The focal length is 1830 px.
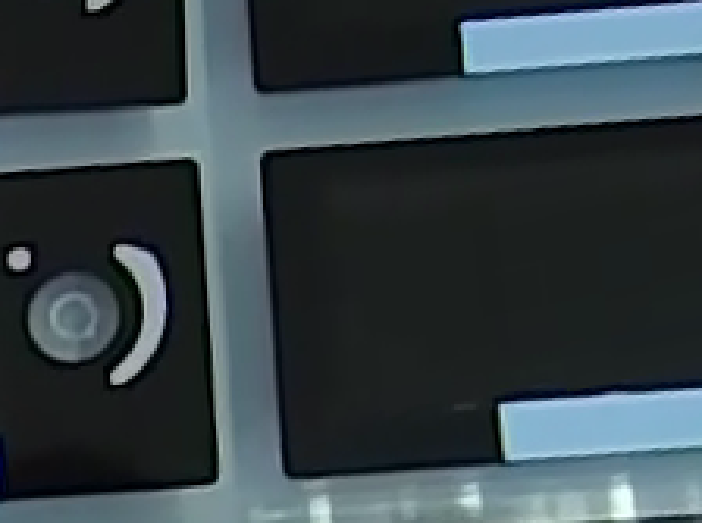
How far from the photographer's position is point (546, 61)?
0.512 feet

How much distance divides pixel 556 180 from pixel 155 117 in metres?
0.034

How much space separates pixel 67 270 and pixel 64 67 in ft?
0.059

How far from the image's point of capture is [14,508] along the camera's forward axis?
0.148 meters

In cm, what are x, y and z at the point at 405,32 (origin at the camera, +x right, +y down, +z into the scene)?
(0.5, -1.9, 15.6)

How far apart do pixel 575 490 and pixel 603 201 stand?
24mm

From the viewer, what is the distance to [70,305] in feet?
0.494

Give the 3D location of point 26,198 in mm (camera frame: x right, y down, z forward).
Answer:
(-27, -5, 153)

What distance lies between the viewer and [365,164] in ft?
0.507

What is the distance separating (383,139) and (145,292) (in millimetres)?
24

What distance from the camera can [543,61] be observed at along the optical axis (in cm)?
15.6

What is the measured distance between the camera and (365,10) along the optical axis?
157 mm

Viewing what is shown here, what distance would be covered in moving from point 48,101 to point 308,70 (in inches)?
0.88

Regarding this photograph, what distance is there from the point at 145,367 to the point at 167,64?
1.04 inches

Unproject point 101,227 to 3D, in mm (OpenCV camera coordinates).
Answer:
(-21, -3, 152)

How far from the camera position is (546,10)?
0.513 feet

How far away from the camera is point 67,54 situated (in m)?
0.156

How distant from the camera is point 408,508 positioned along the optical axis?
0.485 feet
